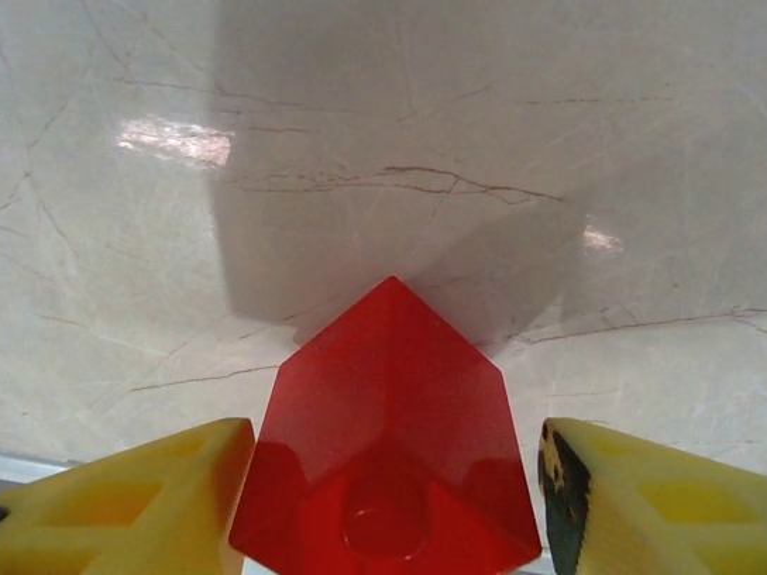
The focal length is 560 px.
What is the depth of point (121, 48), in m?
0.087
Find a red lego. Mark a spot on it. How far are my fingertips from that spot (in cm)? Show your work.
Where the fingertips would meet: pixel (397, 447), depth ≈ 9.3 cm
Red lego: pixel (387, 472), depth ≈ 6.9 cm
Ahead = object depth − fingertip depth = 6.9 − 9.3 = -2.4 cm
Right of the fingertips ≈ -0.2 cm
Down from the fingertips ≈ -0.6 cm
Total distance = √(ahead² + right² + down²) = √((-2.4)² + (-0.2)² + (-0.6)²) = 2.5 cm
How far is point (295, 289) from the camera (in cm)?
10.7
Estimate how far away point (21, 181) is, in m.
0.099
